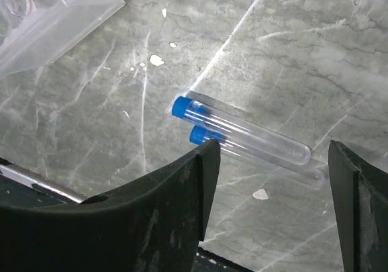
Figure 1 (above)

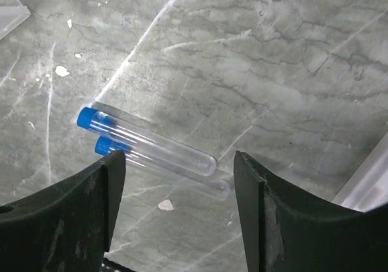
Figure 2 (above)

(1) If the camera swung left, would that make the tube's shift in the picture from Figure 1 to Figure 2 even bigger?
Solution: no
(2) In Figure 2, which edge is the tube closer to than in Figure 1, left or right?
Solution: left
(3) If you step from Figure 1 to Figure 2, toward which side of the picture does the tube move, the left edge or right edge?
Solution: left edge
